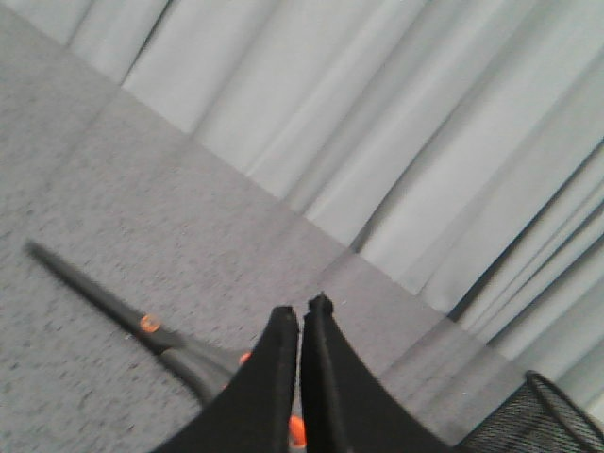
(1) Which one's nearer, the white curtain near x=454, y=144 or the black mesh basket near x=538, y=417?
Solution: the black mesh basket
